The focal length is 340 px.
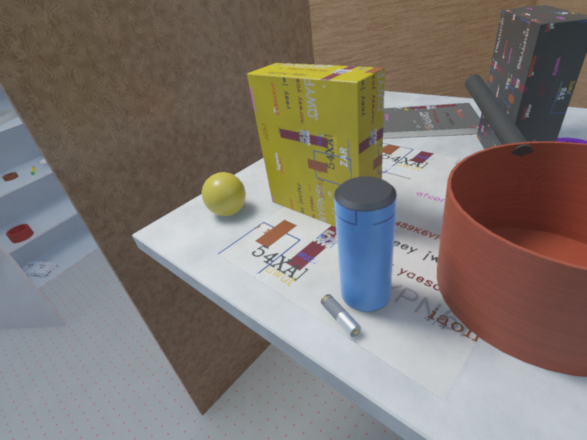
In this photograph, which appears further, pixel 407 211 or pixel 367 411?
pixel 407 211

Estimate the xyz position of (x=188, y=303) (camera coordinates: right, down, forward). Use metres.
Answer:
(-0.297, 0.237, 0.963)

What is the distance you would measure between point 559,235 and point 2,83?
2.661 feet

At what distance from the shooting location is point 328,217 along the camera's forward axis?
0.47 meters

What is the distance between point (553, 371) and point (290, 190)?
35.2 centimetres

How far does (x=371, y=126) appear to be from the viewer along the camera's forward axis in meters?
0.38

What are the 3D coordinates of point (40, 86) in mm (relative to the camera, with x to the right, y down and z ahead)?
(-422, -223, 565)

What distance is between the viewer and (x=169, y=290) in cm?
89.7

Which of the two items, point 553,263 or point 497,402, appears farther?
point 497,402

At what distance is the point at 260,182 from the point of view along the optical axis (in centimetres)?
60.6

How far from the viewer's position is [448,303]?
34.0cm

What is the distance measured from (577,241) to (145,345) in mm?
1508

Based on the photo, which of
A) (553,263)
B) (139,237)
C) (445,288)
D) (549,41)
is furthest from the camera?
(139,237)

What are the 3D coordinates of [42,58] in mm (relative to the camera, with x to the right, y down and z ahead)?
(-412, -265, 555)

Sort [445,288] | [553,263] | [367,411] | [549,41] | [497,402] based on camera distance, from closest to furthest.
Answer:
[553,263] < [497,402] < [367,411] < [445,288] < [549,41]

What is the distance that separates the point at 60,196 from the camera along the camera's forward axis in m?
2.08

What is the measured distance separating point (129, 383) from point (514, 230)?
55.53 inches

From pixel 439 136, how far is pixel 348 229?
475 millimetres

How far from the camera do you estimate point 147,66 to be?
2.241 ft

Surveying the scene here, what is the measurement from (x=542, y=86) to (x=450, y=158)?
0.562ft

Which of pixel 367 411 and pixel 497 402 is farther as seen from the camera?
pixel 367 411

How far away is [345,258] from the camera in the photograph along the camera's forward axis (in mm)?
315

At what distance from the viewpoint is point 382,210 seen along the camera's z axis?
274 mm
